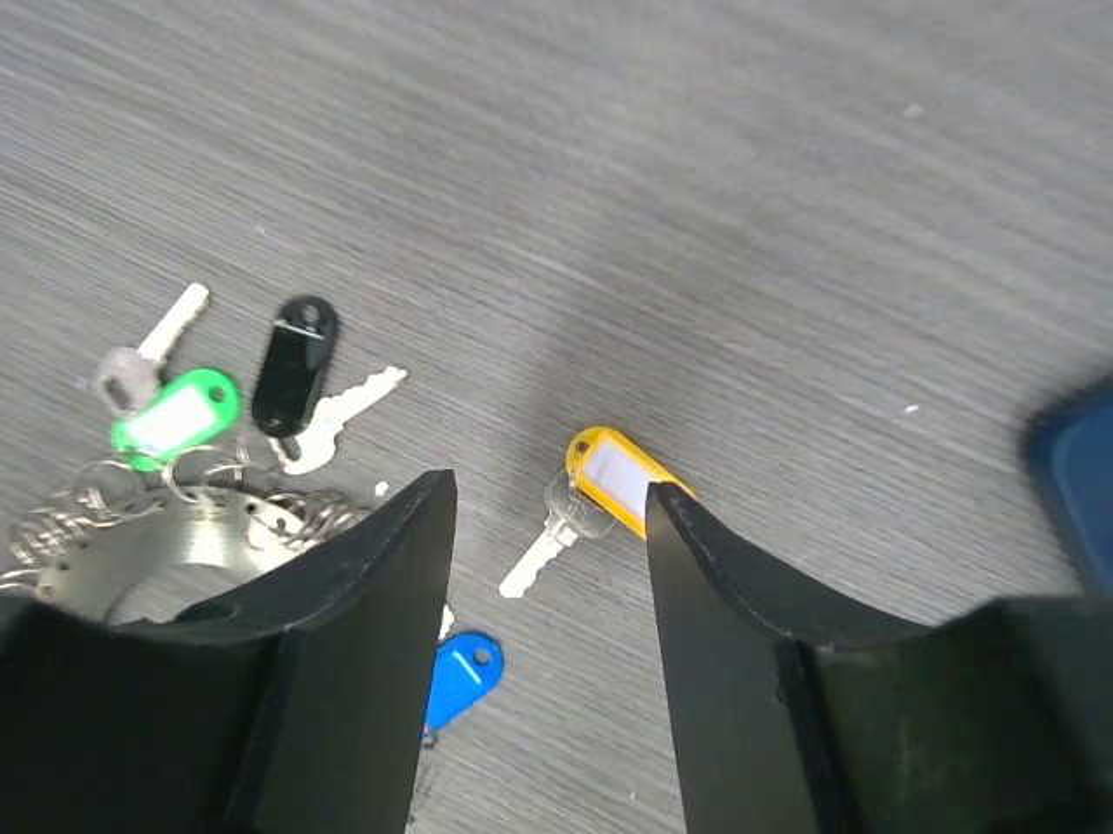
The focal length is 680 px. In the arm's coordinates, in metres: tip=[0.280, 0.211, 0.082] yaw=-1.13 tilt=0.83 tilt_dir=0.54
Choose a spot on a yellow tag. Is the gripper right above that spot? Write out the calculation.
Yellow tag: pixel (613, 469)
Going straight down, the gripper lands at: (572, 462)
Error right in the image ≈ 0.013 m
Error up in the image ≈ -0.002 m
Image right, in the arm's axes = (cos(yaw), sin(yaw)) = (cos(-1.13), sin(-1.13)) = (0.427, -0.904)
Image up, in the arm's axes = (-sin(yaw), cos(yaw)) = (0.904, 0.427)
Move = error right × image right + error up × image up = 0.013 × (0.427, -0.904) + (-0.002) × (0.904, 0.427) = (0.004, -0.013) m
Goal = tip + move = (0.280, 0.211) + (0.004, -0.013) = (0.284, 0.198) m
Length of the move = √(0.004² + (-0.013)²) = 0.014 m
Lined up (within 0.02 m)? 0.014 < 0.02, so yes
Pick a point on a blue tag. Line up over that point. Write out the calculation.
Blue tag: pixel (470, 659)
Going straight down, the gripper lands at: (572, 462)
Error right in the image ≈ -0.034 m
Error up in the image ≈ -0.067 m
Image right, in the arm's axes = (cos(yaw), sin(yaw)) = (cos(-1.13), sin(-1.13)) = (0.427, -0.904)
Image up, in the arm's axes = (-sin(yaw), cos(yaw)) = (0.904, 0.427)
Move = error right × image right + error up × image up = -0.034 × (0.427, -0.904) + (-0.067) × (0.904, 0.427) = (-0.075, 0.002) m
Goal = tip + move = (0.280, 0.211) + (-0.075, 0.002) = (0.205, 0.213) m
Length of the move = √((-0.075)² + 0.002²) = 0.075 m
Lined up to begin with (within 0.02 m)? 0.075 ≥ 0.02, so no
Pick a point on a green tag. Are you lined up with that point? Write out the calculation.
Green tag: pixel (195, 407)
Going straight down, the gripper lands at: (572, 462)
Error right in the image ≈ -0.128 m
Error up in the image ≈ 0.016 m
Image right, in the arm's axes = (cos(yaw), sin(yaw)) = (cos(-1.13), sin(-1.13)) = (0.427, -0.904)
Image up, in the arm's axes = (-sin(yaw), cos(yaw)) = (0.904, 0.427)
Move = error right × image right + error up × image up = -0.128 × (0.427, -0.904) + 0.016 × (0.904, 0.427) = (-0.040, 0.123) m
Goal = tip + move = (0.280, 0.211) + (-0.040, 0.123) = (0.240, 0.334) m
Length of the move = √((-0.040)² + 0.123²) = 0.129 m
Lined up (within 0.02 m)? 0.129 ≥ 0.02, so no
